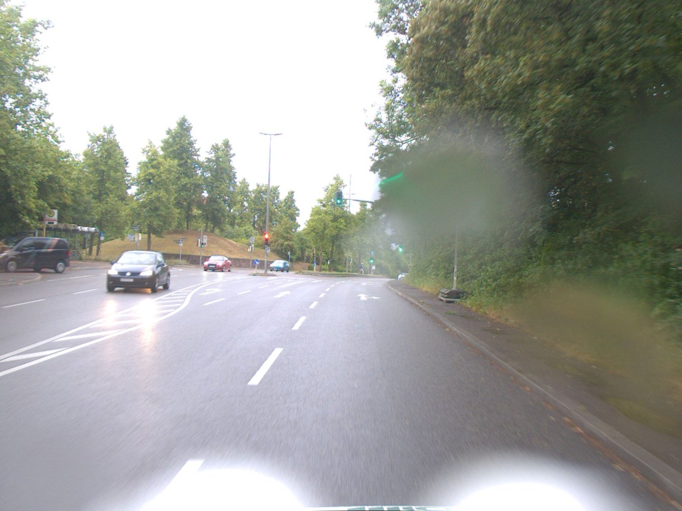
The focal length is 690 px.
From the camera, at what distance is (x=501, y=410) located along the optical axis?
6.74 m

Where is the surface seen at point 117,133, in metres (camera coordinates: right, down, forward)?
(-22.68, -11.77, 70.72)

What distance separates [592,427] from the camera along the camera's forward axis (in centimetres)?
600

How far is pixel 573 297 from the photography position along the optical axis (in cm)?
1384

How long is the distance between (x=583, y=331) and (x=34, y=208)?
39.3 m

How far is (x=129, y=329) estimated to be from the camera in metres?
13.3

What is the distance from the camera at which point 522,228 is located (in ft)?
56.4

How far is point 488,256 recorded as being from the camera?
19.8m

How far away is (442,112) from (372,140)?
4069 mm

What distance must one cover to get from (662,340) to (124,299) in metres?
16.0

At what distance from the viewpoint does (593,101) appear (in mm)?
14147

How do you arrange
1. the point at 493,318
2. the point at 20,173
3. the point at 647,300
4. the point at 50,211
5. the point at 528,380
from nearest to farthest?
1. the point at 528,380
2. the point at 647,300
3. the point at 493,318
4. the point at 20,173
5. the point at 50,211

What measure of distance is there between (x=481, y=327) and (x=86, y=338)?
290 inches

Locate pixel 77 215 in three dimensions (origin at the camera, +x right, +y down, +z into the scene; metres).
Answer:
(-23.05, -3.36, 61.26)

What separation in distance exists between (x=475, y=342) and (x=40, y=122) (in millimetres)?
38283

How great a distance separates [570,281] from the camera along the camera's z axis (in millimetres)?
14356

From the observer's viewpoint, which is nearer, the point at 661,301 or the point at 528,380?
the point at 528,380

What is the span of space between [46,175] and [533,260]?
34079 mm

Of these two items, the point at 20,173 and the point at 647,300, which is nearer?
the point at 647,300

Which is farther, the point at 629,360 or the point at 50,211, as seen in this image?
the point at 50,211

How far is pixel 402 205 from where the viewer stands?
44533 millimetres

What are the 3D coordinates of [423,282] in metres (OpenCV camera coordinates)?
(4.17, 1.29, 34.85)

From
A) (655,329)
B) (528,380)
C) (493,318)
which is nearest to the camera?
(528,380)
